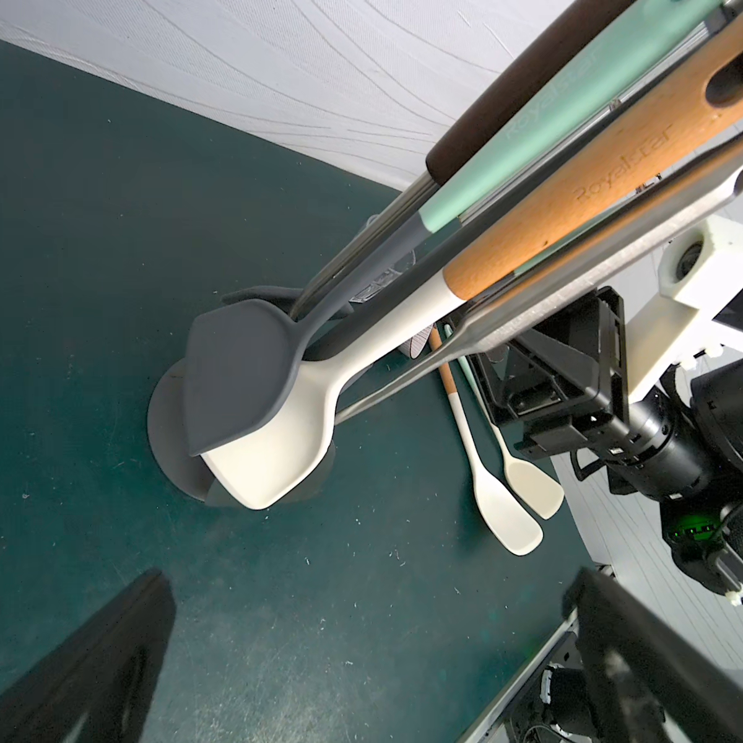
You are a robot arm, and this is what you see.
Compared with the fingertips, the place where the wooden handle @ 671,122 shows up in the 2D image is higher.
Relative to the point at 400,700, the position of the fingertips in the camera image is higher.
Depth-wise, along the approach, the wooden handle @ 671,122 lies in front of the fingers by 0.073m.
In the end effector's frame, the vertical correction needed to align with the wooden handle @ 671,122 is 0.091m up.
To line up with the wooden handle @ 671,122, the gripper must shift right.
